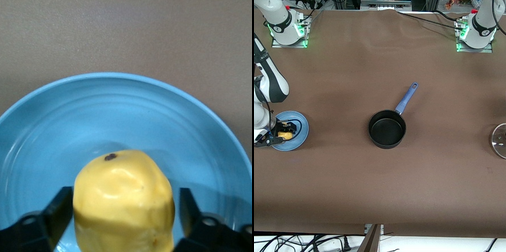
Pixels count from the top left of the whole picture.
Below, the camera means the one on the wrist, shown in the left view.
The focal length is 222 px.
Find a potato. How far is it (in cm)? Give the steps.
Location: (124, 195)
Edge pixels: (72, 200), (173, 200)
Size in the image = 173 - 72 = 101 px
True size ≈ 5.8 cm
Distance from the camera = focal length * true size / size in the image = 222 * 5.8 / 101 = 12.7 cm
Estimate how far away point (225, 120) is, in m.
0.16
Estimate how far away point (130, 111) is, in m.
0.15
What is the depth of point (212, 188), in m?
0.15
